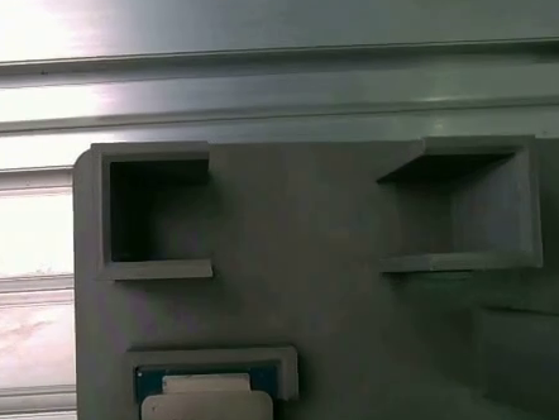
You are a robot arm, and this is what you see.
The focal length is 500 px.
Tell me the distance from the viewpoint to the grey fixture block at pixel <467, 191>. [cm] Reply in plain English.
The camera sees the grey fixture block at pixel <467, 191> at a depth of 16.6 cm.
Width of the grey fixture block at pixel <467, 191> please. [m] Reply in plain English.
Measured across, the grey fixture block at pixel <467, 191> comes to 0.047 m.
